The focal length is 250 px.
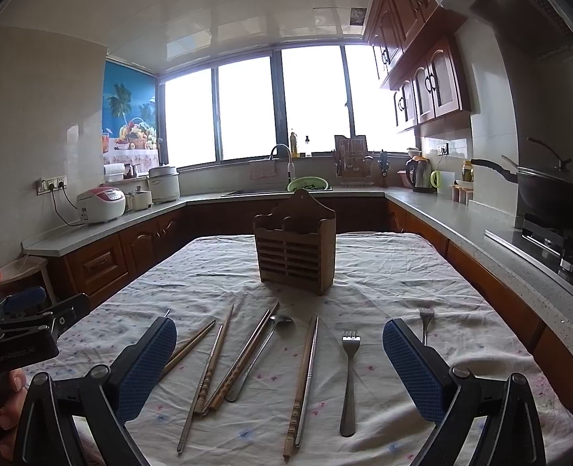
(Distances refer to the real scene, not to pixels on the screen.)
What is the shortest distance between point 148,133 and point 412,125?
2458 mm

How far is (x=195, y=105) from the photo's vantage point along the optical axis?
7.555 ft

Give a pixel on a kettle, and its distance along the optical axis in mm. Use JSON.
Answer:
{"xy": [420, 174], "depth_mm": 1487}

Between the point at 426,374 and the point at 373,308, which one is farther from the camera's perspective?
the point at 373,308

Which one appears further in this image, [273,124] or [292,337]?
[273,124]

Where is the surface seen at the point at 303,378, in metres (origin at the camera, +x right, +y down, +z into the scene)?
(0.021, 0.167, 0.249)

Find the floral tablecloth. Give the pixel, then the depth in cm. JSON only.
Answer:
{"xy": [386, 277], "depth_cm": 48.7}

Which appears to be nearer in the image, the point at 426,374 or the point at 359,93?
the point at 426,374

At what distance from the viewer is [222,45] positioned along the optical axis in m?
1.878

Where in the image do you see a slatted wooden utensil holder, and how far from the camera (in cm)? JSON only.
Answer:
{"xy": [294, 249], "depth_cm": 45.1}

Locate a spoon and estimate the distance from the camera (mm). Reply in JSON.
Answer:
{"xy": [241, 384], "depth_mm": 244}

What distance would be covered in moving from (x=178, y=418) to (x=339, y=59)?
2.697 meters

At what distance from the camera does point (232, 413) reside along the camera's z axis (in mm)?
202

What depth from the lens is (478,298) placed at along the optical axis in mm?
347

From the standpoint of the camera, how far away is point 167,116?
2368 millimetres

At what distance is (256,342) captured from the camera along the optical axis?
31.8 cm

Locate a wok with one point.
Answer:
(555,200)

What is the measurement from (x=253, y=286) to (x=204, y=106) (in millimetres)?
2453

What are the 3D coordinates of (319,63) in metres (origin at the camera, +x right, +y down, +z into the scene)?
(0.335, -1.685, 2.022)

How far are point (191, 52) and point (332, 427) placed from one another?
2.849 metres

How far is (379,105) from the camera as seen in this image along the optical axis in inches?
80.10

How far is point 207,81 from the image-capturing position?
221.0 centimetres
